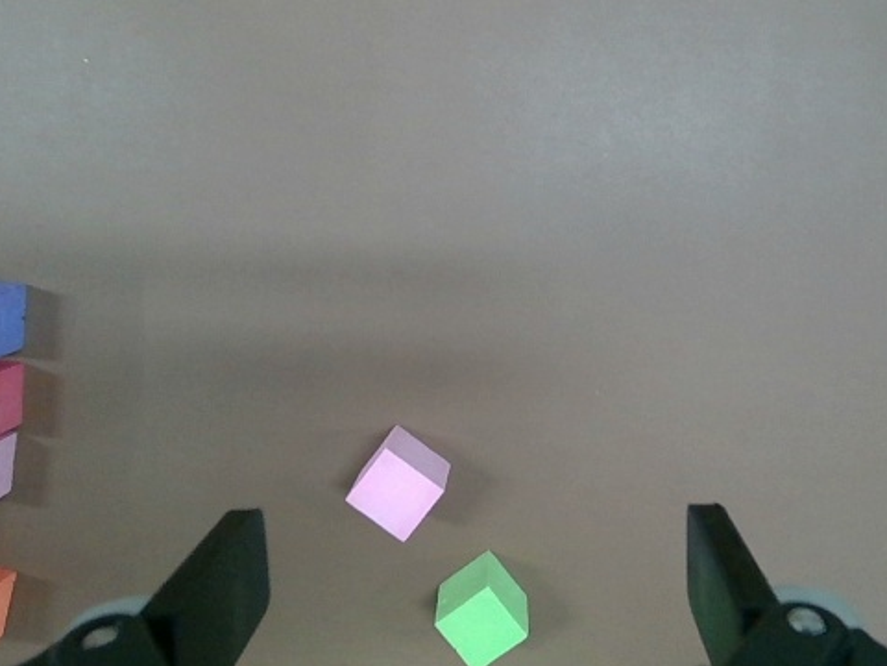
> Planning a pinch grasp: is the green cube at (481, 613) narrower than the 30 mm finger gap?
nope
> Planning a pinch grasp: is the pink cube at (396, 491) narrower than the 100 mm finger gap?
yep
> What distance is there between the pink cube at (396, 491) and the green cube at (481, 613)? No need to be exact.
132 mm
